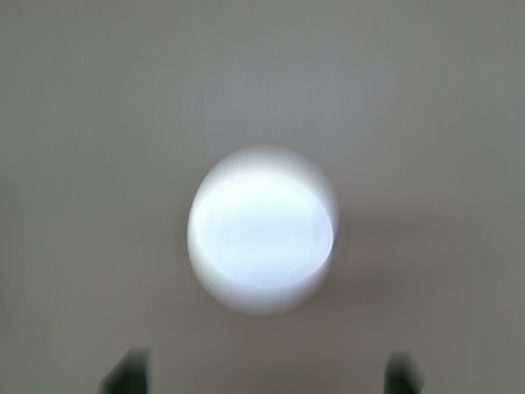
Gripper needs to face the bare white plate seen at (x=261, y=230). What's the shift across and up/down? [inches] left: 1.3 and up: 0.4
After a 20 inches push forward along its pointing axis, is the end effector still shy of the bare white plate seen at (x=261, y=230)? no
